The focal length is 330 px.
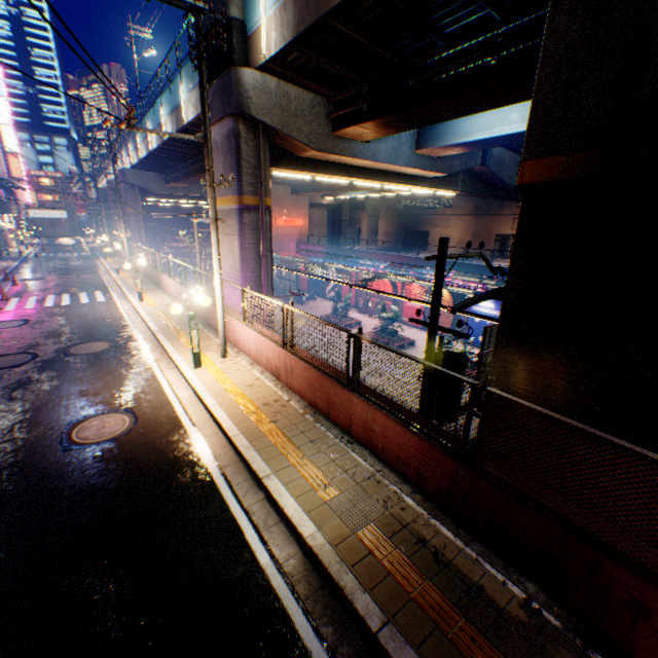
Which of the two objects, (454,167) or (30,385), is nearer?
(30,385)

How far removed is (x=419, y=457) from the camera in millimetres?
5242

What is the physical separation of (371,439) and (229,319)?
7.11 m

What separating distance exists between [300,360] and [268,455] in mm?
2424

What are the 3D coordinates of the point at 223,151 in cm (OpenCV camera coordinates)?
(-428, -720, 1336)

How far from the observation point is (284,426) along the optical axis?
23.1 feet

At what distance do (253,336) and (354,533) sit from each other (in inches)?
254

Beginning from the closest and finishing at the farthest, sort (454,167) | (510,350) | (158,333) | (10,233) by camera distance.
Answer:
1. (510,350)
2. (158,333)
3. (454,167)
4. (10,233)

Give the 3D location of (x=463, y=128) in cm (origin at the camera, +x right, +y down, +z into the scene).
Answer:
(613, -919, 1504)

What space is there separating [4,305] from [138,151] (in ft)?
70.1

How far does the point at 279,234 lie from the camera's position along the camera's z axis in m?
48.1

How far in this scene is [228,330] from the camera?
458 inches

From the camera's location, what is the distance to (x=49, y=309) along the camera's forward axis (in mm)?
16062

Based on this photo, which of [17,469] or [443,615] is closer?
[443,615]

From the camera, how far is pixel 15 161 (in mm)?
47562

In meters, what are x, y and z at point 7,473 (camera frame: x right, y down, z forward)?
(-5.71, 2.57, 5.84)

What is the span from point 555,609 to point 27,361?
13929 mm

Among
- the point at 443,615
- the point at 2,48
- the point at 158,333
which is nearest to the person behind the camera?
the point at 443,615

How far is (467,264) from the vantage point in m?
28.6

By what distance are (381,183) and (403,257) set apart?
1618 centimetres

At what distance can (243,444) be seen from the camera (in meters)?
6.43

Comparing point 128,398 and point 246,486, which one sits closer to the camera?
point 246,486

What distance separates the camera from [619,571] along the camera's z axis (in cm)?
331
